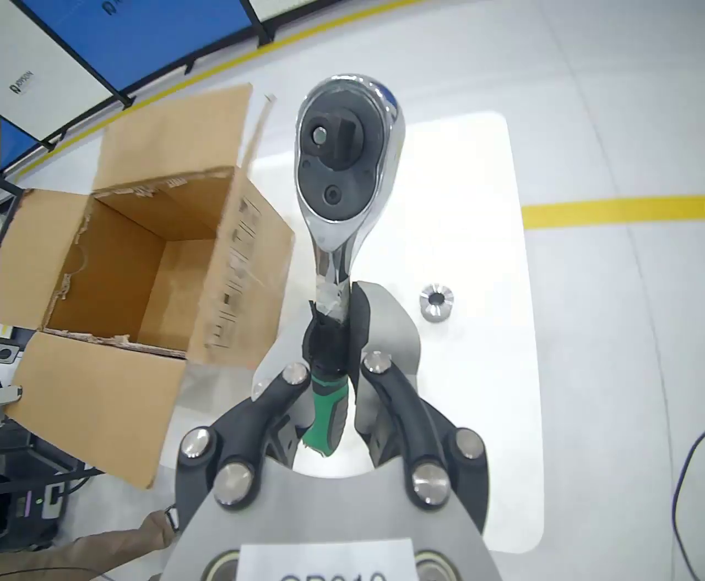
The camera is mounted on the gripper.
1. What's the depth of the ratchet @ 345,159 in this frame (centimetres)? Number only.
7.8
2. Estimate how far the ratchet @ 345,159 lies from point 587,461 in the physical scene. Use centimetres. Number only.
102.7
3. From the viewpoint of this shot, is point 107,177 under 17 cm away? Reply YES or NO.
NO
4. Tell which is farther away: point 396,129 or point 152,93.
point 152,93
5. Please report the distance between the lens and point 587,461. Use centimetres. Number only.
69.2
